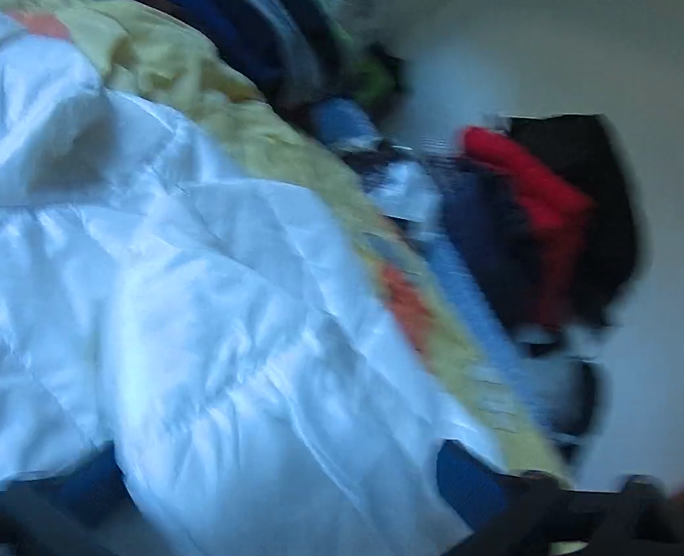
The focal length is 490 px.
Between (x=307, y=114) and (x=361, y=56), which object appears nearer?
(x=307, y=114)

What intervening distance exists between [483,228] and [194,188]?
4.180 ft

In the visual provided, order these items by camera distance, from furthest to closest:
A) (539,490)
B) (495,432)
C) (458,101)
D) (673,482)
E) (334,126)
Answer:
(458,101) → (673,482) → (334,126) → (495,432) → (539,490)

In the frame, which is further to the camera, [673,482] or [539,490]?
[673,482]

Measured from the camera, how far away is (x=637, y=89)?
1.845 meters

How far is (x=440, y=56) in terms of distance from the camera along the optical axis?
233.8 cm

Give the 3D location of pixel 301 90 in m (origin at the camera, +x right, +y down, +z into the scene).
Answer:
(-0.036, -0.185, 0.458)

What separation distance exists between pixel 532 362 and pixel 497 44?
1.593 metres

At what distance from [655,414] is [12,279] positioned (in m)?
2.178

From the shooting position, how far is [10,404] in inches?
4.16

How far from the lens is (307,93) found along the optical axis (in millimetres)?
476

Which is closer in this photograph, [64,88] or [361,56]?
[64,88]

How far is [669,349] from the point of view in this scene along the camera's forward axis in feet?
5.541

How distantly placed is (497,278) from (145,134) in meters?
1.309

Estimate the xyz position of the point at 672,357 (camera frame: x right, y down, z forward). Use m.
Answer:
(1.377, 0.283, 1.679)

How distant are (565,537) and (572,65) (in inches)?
96.20

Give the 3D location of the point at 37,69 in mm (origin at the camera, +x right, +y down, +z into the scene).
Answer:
(-110, -82, 146)

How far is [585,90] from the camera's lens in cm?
196.3

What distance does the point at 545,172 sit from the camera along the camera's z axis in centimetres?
143.9

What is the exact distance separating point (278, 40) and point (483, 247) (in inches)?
42.64

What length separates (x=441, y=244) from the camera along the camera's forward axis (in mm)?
759

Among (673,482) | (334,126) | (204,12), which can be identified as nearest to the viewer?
(204,12)

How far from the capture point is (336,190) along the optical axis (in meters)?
0.487
